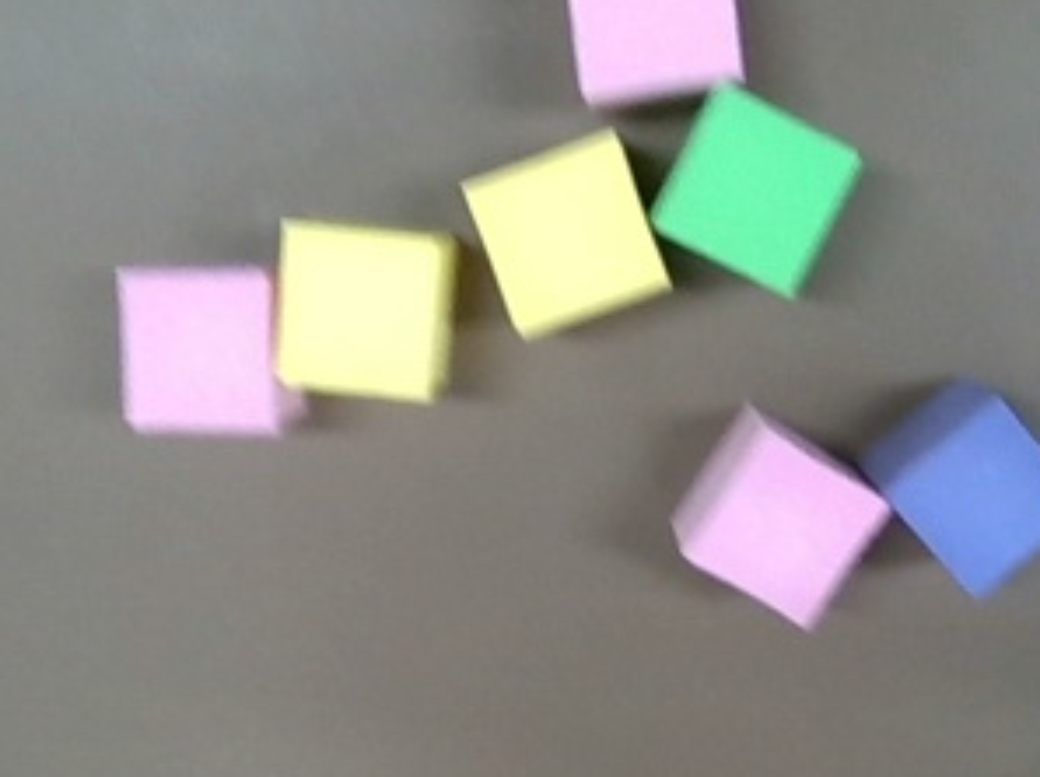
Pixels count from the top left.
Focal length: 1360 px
The width of the green block seen at (x=758, y=187) is 6 centimetres.
Along the camera's viewing axis, the green block seen at (x=758, y=187) is 52 centimetres out.
The pink block seen at (x=779, y=519) has a depth from the camera of 55 centimetres.
